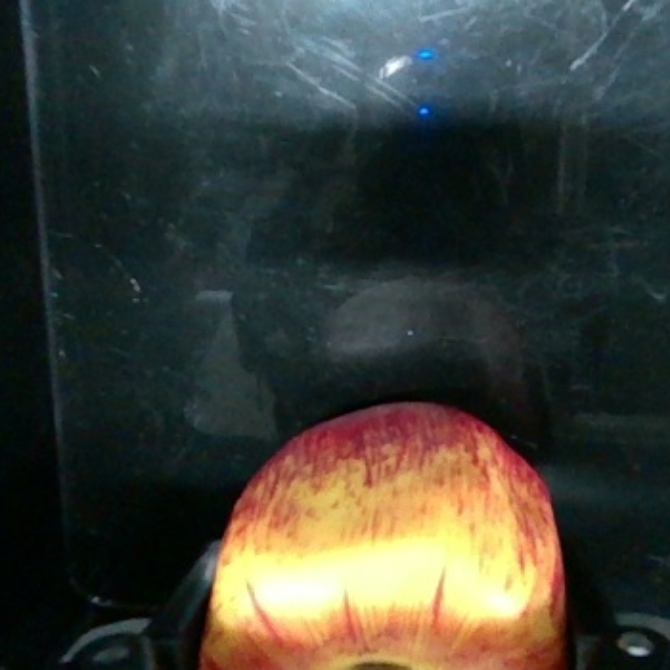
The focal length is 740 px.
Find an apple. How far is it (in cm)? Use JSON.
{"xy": [389, 598], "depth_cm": 11.9}
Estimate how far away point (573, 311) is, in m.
0.166
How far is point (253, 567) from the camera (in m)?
0.123
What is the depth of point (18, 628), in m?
0.174
